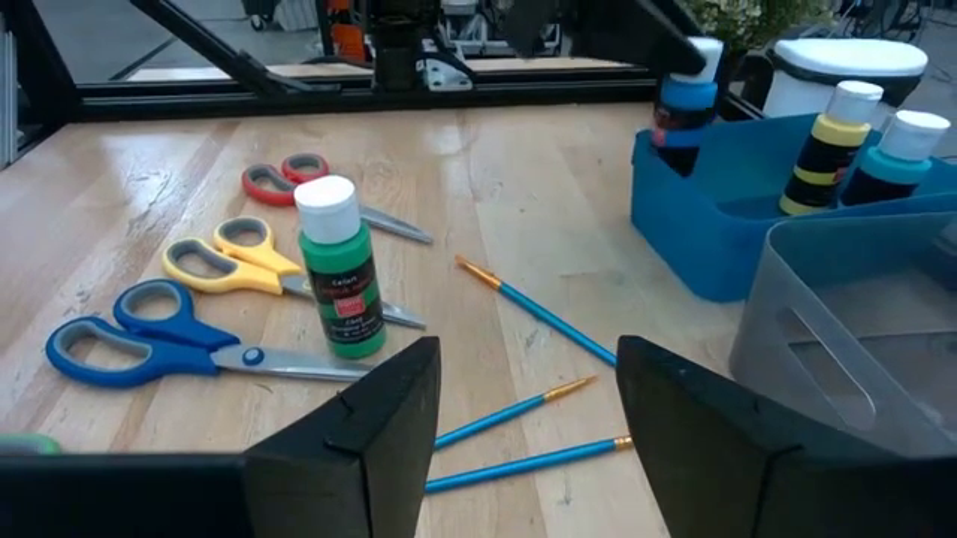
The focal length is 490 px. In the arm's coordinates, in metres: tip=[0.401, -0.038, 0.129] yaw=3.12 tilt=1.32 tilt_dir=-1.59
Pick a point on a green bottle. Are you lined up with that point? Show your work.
Green bottle: pixel (340, 269)
Where the gripper would land, going straight down: below the image
Offset right in the image ≈ -0.078 m
Offset up in the image ≈ 0.108 m
Image right, in the arm's axes = (cos(yaw), sin(yaw)) = (cos(3.12), sin(3.12)) = (-1.000, 0.022)
Image up, in the arm's axes = (-sin(yaw), cos(yaw)) = (-0.022, -1.000)
Move = offset right · image right + offset up · image up = -0.078 · (-1.000, 0.022) + 0.108 · (-0.022, -1.000) = (0.076, -0.110) m
Goal = tip + move = (0.401, -0.038) + (0.076, -0.110) = (0.477, -0.148) m
Length of the move = √(0.076² + (-0.110)²) = 0.134 m
Lined up (within 0.02 m)? 0.134 ≥ 0.02, so no
